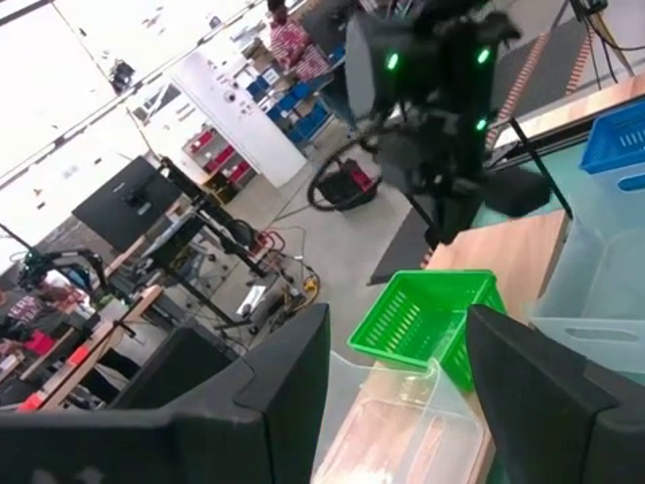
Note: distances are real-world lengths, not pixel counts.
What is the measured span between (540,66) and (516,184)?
11.049 ft

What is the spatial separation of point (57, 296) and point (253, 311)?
1.26 metres

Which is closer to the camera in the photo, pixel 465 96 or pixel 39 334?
pixel 465 96

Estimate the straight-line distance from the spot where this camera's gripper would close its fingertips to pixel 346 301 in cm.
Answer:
265.3

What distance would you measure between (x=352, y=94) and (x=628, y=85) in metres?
0.56

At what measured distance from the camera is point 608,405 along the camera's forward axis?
0.06m

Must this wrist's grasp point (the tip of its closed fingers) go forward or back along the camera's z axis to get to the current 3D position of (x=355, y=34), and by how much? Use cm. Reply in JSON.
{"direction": "forward", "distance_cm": 24.9}

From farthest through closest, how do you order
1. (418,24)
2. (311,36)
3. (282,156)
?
(282,156) > (311,36) > (418,24)

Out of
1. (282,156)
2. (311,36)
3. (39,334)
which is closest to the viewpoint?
(39,334)

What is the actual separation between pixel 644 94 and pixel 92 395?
291.1 centimetres

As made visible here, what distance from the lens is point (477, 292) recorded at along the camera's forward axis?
45.2 cm

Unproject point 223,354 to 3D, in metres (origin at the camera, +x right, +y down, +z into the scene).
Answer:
(-0.597, 0.688, 2.720)

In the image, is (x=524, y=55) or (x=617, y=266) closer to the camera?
(x=617, y=266)

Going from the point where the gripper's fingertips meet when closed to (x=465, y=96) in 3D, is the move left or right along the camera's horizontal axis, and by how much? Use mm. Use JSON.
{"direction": "right", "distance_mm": 104}

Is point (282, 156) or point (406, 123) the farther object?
point (282, 156)

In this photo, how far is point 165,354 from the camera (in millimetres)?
2509

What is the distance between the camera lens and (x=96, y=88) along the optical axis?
422.4 cm

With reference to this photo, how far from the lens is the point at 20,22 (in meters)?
3.93

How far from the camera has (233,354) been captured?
9.720 feet

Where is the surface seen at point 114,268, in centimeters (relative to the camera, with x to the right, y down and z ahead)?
(-149.3, 19.1, 328.0)

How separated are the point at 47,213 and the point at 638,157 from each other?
451.4 cm

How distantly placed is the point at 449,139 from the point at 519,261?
204 mm

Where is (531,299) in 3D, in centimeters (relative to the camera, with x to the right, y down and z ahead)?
(22.2, 6.1, 44.2)

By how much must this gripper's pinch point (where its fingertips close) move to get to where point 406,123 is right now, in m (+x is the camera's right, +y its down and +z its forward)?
(0.053, -0.122, 0.261)

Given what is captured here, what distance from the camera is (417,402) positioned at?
17.91 inches

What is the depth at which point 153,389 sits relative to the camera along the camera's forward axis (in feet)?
8.15

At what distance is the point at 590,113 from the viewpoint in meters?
0.68
